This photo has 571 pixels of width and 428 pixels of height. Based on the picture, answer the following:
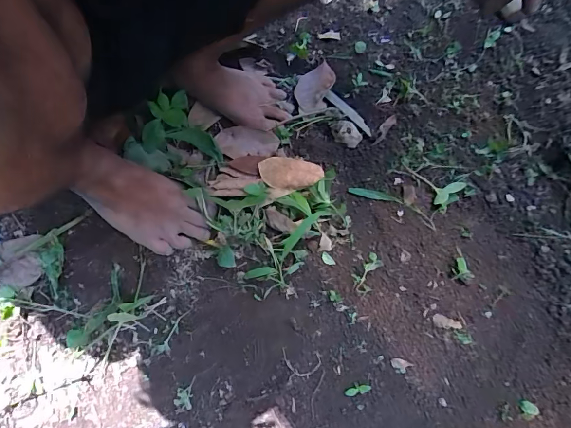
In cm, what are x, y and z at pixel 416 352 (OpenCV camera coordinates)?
(15.2, 16.6, 48.7)

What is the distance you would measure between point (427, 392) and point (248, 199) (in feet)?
1.030

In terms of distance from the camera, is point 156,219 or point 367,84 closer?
point 156,219

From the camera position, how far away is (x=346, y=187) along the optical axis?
59.3cm

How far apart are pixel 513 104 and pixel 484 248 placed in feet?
0.918

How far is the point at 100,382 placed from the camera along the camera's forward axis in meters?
0.407

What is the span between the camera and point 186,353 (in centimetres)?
44.6

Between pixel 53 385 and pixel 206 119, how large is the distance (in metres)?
0.430

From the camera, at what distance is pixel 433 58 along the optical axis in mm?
748

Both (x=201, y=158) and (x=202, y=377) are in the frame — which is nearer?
(x=202, y=377)

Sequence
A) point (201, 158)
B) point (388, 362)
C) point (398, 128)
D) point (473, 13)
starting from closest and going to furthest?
point (388, 362)
point (201, 158)
point (398, 128)
point (473, 13)

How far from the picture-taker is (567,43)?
0.818 m

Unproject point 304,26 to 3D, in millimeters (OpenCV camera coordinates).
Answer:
(31, -361, 746)

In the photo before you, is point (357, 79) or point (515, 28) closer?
point (357, 79)

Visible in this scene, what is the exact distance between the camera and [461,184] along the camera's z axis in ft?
1.958

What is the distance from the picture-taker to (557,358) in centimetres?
50.0

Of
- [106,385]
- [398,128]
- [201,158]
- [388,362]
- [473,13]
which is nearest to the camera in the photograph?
[106,385]

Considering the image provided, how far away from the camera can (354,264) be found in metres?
0.535

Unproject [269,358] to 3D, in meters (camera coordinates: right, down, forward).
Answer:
(-0.022, 0.171, 0.457)

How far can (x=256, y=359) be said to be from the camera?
0.455m

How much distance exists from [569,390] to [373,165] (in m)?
0.350

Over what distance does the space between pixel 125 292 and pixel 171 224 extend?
0.343 feet

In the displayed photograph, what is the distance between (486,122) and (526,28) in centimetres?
29.6
